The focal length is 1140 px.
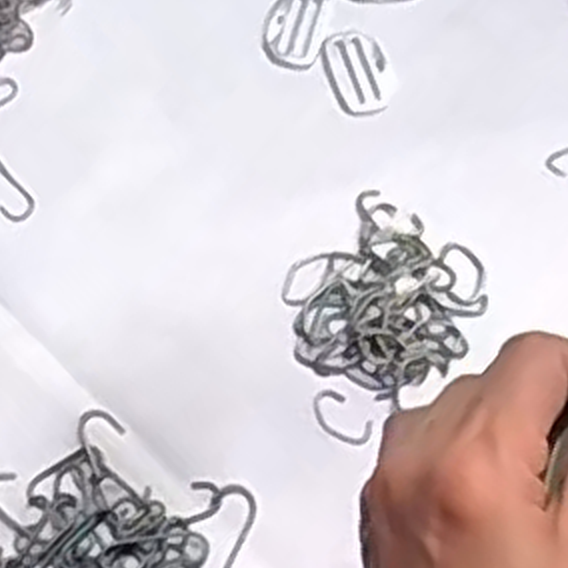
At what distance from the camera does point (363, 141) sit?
533mm

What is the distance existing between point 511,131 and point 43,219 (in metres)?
0.221

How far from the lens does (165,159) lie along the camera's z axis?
0.528 m

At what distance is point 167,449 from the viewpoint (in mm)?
467

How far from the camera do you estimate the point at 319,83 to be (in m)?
0.550

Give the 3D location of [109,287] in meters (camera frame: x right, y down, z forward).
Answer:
(-0.077, 0.001, 0.500)

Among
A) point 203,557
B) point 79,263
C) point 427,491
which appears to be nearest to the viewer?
point 427,491

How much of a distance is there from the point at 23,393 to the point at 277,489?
11.4 centimetres

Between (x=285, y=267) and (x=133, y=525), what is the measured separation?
13.3cm

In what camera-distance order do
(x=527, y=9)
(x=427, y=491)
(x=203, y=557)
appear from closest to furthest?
(x=427, y=491) → (x=203, y=557) → (x=527, y=9)

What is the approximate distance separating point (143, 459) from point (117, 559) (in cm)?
4.2

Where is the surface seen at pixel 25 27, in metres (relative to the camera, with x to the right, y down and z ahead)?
(-0.128, -0.128, 0.557)

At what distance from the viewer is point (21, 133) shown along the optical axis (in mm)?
532

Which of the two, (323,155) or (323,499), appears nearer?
(323,499)

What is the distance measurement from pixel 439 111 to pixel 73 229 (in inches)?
7.14

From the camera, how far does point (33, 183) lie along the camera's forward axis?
521 mm

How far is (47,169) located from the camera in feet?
1.720

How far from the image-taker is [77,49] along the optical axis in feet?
1.821

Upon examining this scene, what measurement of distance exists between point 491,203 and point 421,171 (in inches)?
1.35

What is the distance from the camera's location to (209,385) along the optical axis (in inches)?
18.97

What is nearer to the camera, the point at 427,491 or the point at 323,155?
the point at 427,491

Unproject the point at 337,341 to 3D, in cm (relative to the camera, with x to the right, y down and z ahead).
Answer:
(2.2, 2.4, 49.0)
